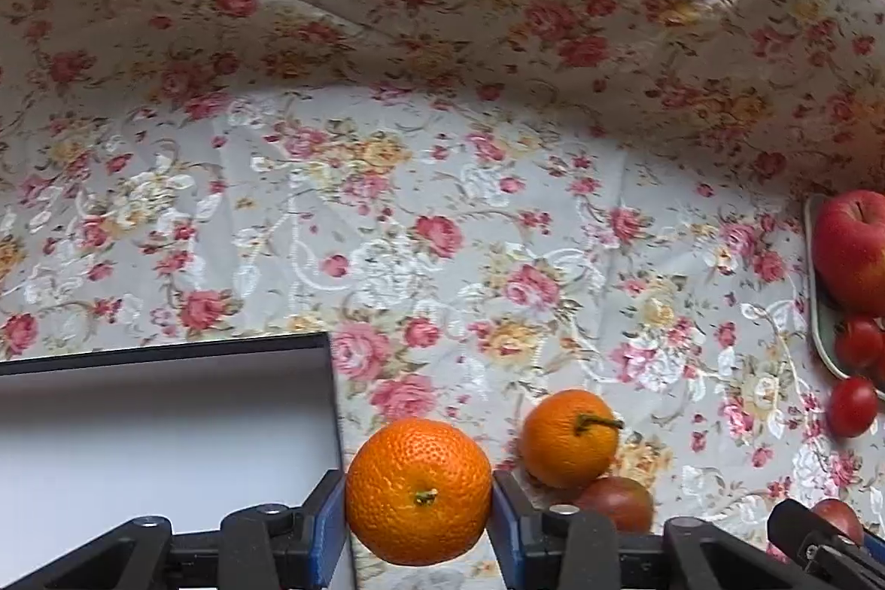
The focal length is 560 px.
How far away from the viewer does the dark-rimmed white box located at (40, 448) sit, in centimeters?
22.0

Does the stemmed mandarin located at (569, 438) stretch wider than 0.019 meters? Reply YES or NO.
YES

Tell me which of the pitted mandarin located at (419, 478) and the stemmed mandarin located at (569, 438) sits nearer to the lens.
pitted mandarin

